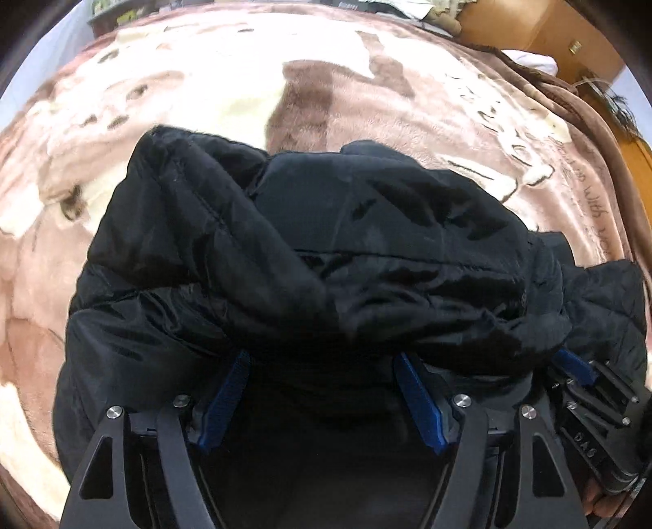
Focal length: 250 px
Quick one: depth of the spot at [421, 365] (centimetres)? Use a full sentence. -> The camera is separated from the spot at [421, 365] by 9.8 centimetres.
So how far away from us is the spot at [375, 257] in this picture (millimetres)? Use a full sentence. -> The spot at [375, 257] lies at roughly 110 millimetres from the camera.
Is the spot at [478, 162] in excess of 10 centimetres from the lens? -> yes
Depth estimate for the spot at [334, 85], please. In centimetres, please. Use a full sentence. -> The spot at [334, 85] lies at roughly 22.7 centimetres from the camera.
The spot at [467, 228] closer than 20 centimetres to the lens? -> yes
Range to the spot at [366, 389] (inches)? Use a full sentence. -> The range from the camera to the spot at [366, 389] is 4.6 inches.
